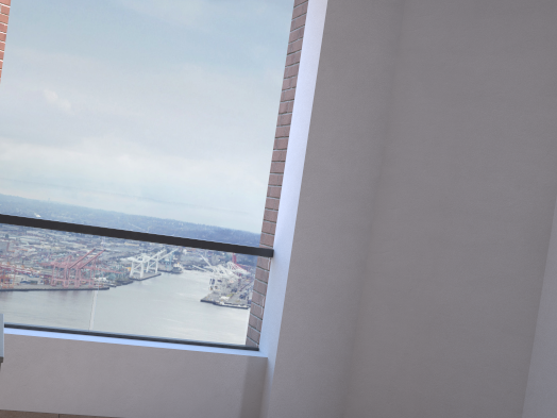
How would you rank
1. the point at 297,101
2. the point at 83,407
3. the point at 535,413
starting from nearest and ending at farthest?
the point at 535,413 < the point at 83,407 < the point at 297,101

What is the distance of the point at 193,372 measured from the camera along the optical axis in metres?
5.19

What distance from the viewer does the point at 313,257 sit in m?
5.20

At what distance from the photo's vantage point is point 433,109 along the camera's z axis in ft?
17.0

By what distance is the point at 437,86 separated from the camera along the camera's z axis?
16.9 ft

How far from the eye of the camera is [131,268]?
17.3ft

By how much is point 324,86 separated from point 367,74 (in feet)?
0.85

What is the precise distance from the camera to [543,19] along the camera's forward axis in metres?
4.92

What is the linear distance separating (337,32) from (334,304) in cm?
150

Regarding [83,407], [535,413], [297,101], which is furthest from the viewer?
[297,101]

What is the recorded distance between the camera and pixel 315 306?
17.1 feet

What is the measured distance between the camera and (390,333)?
205 inches

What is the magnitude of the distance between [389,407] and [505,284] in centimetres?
95

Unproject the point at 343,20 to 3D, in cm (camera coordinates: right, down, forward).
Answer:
(36, -102, 519)

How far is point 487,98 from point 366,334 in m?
1.45

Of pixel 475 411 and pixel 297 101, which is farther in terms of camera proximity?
pixel 297 101

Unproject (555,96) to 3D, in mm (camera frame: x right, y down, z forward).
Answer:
(1430, -580, 4863)

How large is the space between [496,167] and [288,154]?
1200mm

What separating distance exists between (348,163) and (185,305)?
122 cm

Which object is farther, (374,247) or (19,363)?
(374,247)

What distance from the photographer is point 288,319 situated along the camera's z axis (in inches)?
204

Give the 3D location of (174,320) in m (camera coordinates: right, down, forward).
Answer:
(-0.59, 0.63, 5.34)
